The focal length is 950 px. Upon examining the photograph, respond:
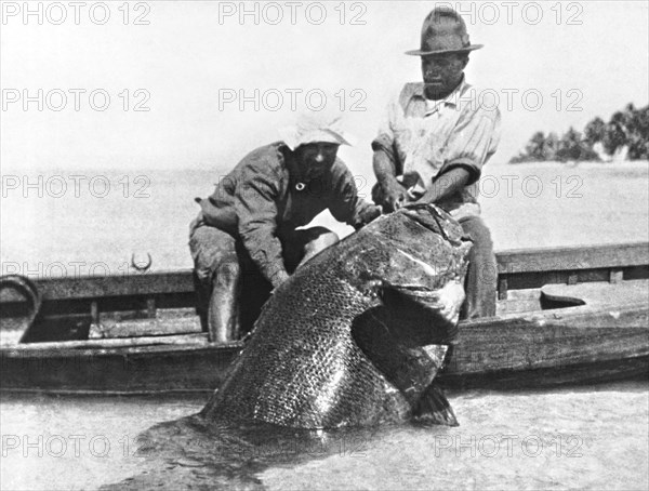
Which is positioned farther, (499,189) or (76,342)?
(499,189)

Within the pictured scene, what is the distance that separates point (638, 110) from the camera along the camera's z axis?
23.4 m

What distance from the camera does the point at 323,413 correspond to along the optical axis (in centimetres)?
530

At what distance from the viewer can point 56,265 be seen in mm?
13523

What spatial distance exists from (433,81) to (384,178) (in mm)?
810

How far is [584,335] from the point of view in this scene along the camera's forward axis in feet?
20.5

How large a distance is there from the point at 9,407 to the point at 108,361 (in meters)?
0.79

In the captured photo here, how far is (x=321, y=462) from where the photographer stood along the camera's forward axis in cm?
509

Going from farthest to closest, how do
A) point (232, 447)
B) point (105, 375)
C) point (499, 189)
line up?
point (499, 189) > point (105, 375) > point (232, 447)

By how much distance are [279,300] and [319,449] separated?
0.93 m

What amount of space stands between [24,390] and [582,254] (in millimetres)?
4728

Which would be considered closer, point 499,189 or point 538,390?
point 538,390

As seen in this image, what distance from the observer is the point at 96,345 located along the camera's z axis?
652 centimetres

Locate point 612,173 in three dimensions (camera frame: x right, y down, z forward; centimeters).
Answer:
(713, -178, 2347)

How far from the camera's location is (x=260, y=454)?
507 cm

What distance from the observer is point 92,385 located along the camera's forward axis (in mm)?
6238

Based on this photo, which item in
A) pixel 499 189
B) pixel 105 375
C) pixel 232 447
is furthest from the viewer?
pixel 499 189

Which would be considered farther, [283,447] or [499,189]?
[499,189]

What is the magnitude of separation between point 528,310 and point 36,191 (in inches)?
671

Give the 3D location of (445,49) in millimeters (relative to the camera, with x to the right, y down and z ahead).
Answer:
(853, -1388, 6707)

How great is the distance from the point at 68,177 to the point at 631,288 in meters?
17.6

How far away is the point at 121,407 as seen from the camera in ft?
20.4

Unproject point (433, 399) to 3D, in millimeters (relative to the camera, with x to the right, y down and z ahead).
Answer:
(647, 918, 5648)
